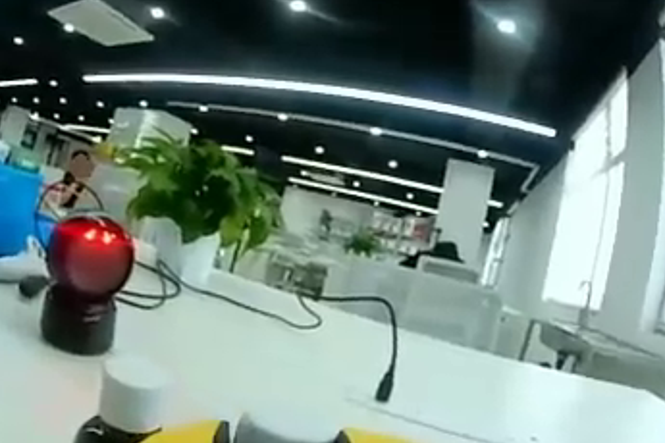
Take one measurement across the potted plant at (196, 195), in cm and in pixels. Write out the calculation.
Actual size ≈ 29.7 cm
Edges: (153, 137), (237, 250)
Size in the image = √((237 − 153)² + (250 − 137)²) = 141 px
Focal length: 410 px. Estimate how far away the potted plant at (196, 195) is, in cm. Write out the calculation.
Distance from the camera = focal length × actual size ÷ size in the image = 410 × 29.7 ÷ 141 = 86.4 cm
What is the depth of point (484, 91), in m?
3.475
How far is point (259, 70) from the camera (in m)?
4.197
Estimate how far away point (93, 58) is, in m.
4.411
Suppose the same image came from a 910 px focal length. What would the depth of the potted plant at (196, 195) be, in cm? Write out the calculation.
Distance from the camera = focal length × actual size ÷ size in the image = 910 × 29.7 ÷ 141 = 191.7 cm
